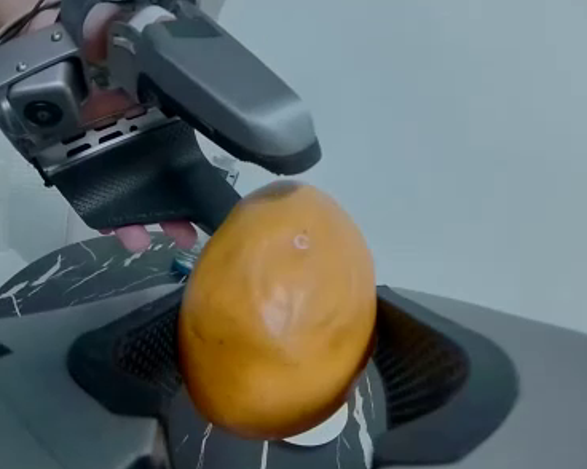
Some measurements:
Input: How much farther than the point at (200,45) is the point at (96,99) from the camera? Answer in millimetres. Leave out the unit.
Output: 26
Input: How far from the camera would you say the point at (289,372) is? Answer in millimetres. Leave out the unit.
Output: 71
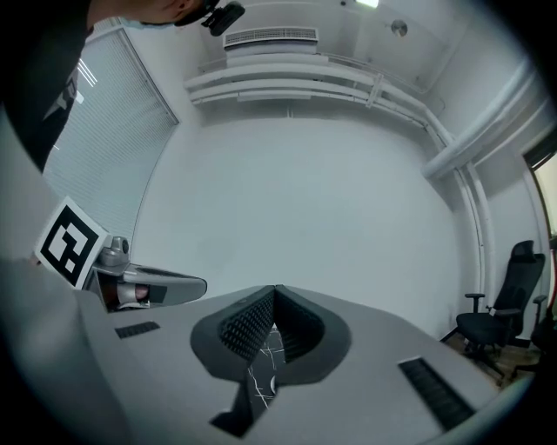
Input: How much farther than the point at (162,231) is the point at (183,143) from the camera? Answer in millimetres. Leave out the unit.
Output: 317
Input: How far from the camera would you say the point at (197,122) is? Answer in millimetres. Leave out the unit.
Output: 1268
